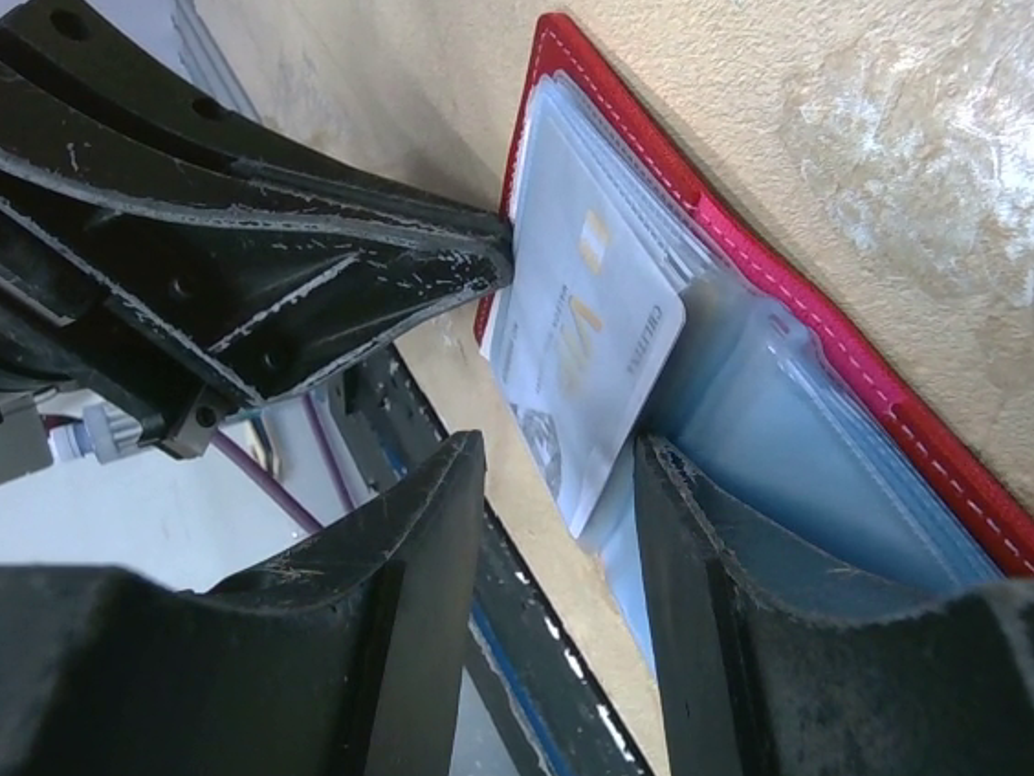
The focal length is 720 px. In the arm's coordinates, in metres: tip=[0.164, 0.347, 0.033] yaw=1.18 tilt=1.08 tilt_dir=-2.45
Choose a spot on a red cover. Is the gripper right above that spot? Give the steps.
Red cover: at (1016, 542)
Going straight down, the gripper lands at: (591, 434)
Gap right in the image ≈ 0.079 m
Gap up in the image ≈ 0.023 m (measured parallel to the ground, though from here the point appears below the landing spot)
Image right, in the arm's axes = (cos(yaw), sin(yaw)) = (cos(1.18), sin(1.18)) = (0.381, 0.925)
Image up, in the arm's axes = (-sin(yaw), cos(yaw)) = (-0.925, 0.381)
Move = gap right × image right + gap up × image up = 0.079 × (0.381, 0.925) + 0.023 × (-0.925, 0.381) = (0.009, 0.082) m
New position = tip + move = (0.164, 0.347) + (0.009, 0.082) = (0.173, 0.429) m
Length of the move = √(0.009² + 0.082²) = 0.082 m
Lined up (within 0.02 m)? 0.082 ≥ 0.02, so no
